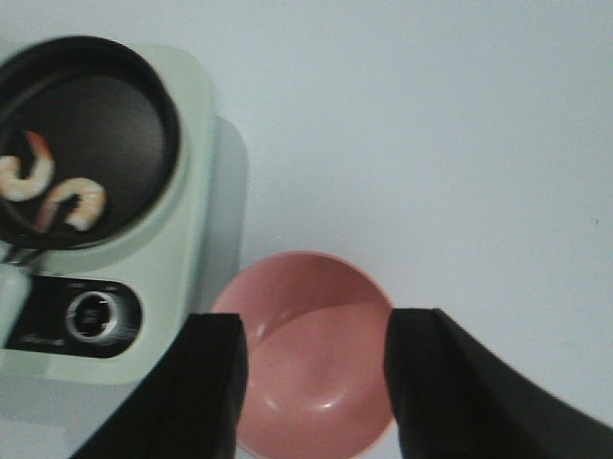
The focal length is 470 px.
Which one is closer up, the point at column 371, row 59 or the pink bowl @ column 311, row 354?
pink bowl @ column 311, row 354
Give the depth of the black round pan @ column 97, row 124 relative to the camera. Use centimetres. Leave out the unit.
34.5
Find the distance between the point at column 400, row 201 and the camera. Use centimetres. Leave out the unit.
36.7
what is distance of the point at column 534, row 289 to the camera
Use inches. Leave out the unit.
13.4
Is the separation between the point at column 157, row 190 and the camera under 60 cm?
yes
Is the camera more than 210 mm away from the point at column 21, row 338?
yes
